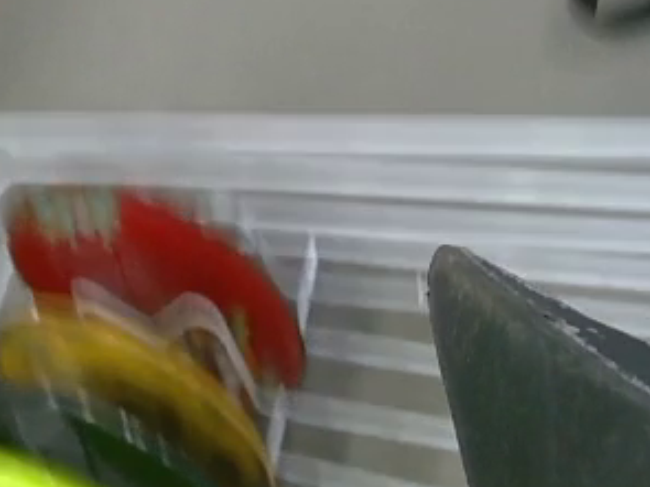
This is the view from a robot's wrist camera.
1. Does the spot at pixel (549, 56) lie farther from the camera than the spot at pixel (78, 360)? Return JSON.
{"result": true}
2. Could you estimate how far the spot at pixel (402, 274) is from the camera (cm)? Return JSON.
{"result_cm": 45.2}
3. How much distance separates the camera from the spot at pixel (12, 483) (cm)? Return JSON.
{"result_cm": 33.0}
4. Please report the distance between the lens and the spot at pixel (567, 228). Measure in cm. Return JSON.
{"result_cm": 43.4}
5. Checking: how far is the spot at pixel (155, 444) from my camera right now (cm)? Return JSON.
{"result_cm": 33.7}
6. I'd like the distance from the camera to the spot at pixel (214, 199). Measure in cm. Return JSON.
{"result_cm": 50.4}
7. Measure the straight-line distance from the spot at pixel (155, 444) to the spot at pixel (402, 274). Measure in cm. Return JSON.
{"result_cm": 16.7}
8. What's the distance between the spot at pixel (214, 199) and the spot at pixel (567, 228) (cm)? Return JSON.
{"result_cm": 19.2}
